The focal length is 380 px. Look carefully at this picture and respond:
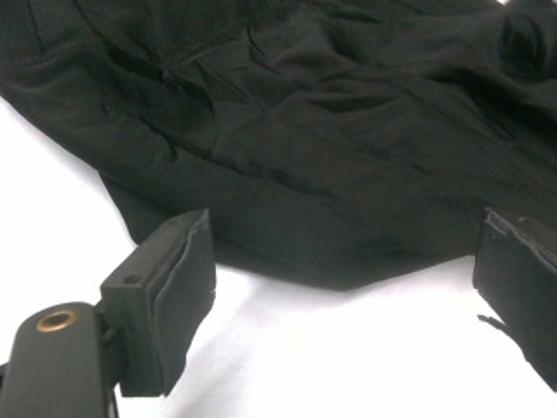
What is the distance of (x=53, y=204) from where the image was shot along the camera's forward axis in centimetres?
14.5

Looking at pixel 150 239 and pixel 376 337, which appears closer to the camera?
pixel 150 239

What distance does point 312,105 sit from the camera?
0.17 m

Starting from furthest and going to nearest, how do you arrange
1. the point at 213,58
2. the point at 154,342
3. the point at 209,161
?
the point at 213,58
the point at 209,161
the point at 154,342

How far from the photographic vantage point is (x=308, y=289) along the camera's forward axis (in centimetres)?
13.9

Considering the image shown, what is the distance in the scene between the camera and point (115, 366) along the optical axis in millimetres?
64

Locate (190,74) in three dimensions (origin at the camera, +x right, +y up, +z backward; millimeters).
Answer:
(-41, 64, -182)

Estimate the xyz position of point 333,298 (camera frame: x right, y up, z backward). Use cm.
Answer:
(2.0, -3.3, -13.8)

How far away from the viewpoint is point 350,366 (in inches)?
4.93

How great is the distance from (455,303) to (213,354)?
93 millimetres

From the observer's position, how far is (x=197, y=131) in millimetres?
163

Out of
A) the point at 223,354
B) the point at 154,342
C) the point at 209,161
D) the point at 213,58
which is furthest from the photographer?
the point at 213,58

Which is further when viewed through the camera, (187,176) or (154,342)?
(187,176)

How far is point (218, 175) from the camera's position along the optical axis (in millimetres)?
141

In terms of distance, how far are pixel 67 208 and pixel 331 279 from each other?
101 mm

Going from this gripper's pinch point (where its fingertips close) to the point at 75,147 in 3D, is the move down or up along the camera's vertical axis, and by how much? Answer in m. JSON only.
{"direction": "up", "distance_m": 0.030}

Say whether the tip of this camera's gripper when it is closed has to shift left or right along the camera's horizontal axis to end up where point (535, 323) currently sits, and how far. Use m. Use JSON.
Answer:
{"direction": "right", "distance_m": 0.034}

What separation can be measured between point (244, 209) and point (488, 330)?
0.10m

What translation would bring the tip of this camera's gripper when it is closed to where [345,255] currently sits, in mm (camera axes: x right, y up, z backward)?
(6, -9, -24)

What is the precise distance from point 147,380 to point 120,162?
0.310ft

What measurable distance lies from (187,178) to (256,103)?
0.187ft

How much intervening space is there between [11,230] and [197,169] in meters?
0.07

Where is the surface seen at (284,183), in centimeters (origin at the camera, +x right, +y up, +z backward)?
(0.3, 1.0, -14.6)

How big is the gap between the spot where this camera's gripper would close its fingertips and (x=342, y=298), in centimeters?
3.7

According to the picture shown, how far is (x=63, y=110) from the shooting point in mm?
148

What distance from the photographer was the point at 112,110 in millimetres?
155
